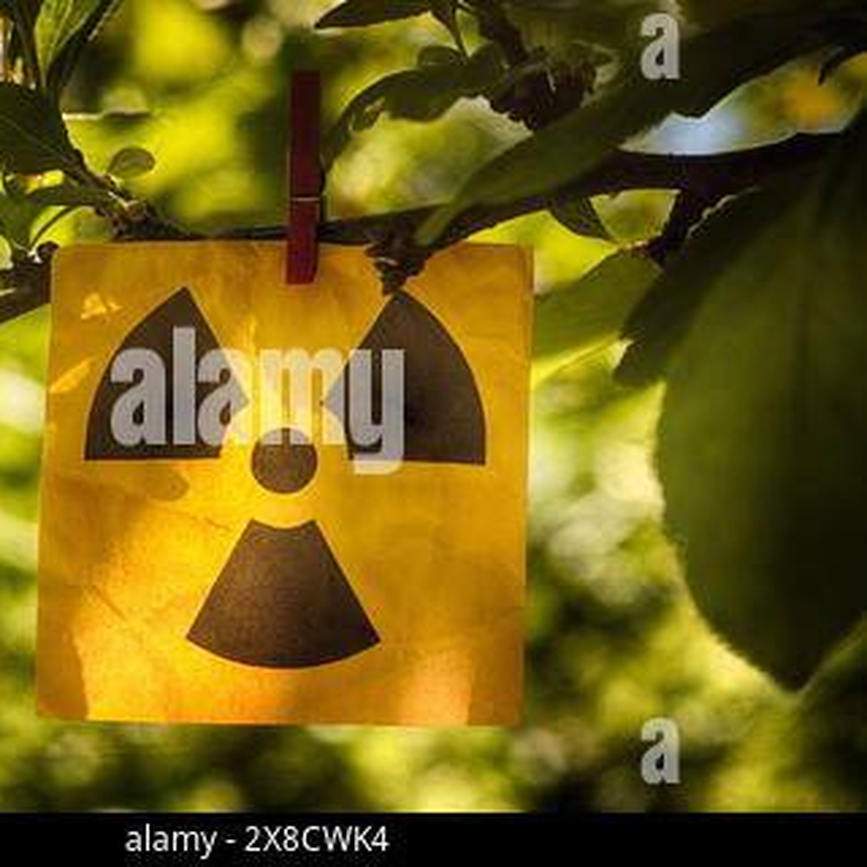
Relative to the camera, is the green leaf located at (632, 112) nearer than the red clothespin located at (304, 177)? (Y/N) Y.
please estimate depth for the tree branch located at (372, 234)
Answer in centimetres. 34.8 cm.
How far back from the lens is the crumpled yellow paper located at (218, 502), in centimetres? 35.8 cm.
Tell me the distance from the viewpoint to pixel (223, 629). Answer in centimetres. 36.1 cm.
Estimate depth: pixel (372, 697). Answer in centimetres. 35.9 cm.
What is the depth value of pixel (234, 321), in centimetres? 35.6 cm.
Measure how far pixel (234, 321) and the green leaf located at (632, 112) are from each other. Answer in centimetres. 9.2 cm.
I want to know how far pixel (841, 499) is from the camera. Answer in centimetres. 28.1 cm.
